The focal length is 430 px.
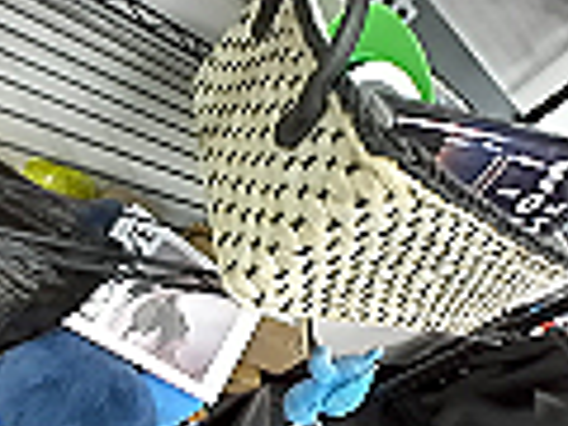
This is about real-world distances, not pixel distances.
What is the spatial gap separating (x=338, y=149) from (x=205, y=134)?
0.172 metres

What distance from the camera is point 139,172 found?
29.80 inches

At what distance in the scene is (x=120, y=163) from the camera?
29.00 inches

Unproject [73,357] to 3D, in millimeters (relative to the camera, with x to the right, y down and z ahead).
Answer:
(-256, 177, 536)

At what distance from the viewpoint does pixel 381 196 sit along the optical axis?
0.257 meters

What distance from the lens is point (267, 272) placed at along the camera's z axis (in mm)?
311

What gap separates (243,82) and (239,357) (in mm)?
564

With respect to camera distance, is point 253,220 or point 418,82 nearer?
point 253,220

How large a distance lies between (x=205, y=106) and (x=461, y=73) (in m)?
0.457

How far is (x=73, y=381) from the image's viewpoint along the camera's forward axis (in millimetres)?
516

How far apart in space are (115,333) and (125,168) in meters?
0.297

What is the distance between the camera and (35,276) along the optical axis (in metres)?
0.479

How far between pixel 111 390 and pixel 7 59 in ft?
1.438

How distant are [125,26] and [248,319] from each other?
1.465ft

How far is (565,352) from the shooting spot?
1.334m

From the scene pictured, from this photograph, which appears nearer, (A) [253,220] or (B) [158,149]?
(A) [253,220]

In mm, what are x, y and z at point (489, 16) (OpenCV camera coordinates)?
(323, -308, 644)

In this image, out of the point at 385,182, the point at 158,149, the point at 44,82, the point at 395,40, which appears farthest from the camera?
the point at 158,149

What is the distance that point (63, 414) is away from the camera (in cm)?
49.6

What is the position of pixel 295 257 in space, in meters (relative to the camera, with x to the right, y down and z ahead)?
(0.009, 0.031, 0.295)

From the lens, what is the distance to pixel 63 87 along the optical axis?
24.25 inches

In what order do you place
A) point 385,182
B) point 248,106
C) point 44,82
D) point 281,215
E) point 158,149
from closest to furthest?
point 385,182 → point 281,215 → point 248,106 → point 44,82 → point 158,149

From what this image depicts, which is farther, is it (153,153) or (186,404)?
(153,153)
